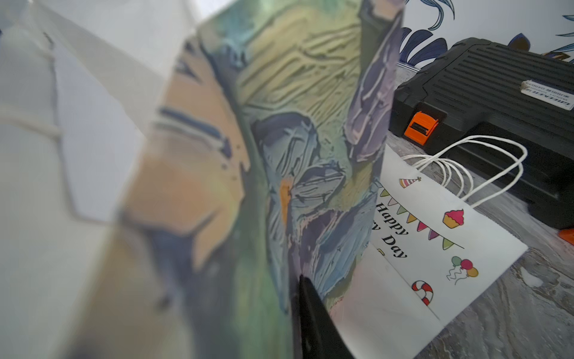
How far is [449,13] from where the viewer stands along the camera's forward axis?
1.486 ft

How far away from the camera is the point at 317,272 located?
0.111 m

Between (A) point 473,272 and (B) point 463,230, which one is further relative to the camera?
(B) point 463,230

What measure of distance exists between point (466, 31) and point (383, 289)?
563mm

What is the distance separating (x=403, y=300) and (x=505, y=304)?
0.124 meters

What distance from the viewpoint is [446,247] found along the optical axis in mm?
249

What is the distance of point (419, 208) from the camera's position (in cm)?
28.1

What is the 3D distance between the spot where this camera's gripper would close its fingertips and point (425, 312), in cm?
23.1

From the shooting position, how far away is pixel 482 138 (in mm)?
306

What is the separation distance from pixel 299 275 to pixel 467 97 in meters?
0.429

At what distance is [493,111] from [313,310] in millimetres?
425

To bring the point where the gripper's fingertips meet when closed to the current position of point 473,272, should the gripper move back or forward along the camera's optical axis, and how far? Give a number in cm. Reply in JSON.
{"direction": "forward", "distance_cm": 13.4}

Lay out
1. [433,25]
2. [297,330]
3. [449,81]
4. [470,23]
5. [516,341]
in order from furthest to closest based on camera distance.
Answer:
[433,25] → [470,23] → [449,81] → [516,341] → [297,330]

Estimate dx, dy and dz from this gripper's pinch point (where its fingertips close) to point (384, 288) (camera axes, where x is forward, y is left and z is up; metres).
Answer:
(0.150, -0.130, -0.078)

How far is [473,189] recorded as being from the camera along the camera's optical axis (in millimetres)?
319

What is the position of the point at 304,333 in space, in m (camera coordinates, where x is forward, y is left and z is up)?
(0.077, -0.010, -0.056)

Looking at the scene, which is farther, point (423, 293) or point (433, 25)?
point (433, 25)

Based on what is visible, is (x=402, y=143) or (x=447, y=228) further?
(x=402, y=143)

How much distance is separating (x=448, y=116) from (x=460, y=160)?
72 millimetres

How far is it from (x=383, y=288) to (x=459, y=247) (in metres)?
0.103

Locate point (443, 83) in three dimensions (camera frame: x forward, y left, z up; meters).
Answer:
(0.361, -0.299, 0.155)

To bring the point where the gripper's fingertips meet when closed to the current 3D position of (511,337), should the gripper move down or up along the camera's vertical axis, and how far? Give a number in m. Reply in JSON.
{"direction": "down", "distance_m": 0.117}

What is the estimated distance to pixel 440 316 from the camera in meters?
0.219

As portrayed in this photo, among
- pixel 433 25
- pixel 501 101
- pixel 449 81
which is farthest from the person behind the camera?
pixel 433 25

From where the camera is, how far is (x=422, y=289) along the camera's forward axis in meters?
0.232

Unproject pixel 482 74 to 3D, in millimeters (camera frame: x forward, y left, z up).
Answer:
(366, -374, 172)

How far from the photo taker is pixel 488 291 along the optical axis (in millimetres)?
248
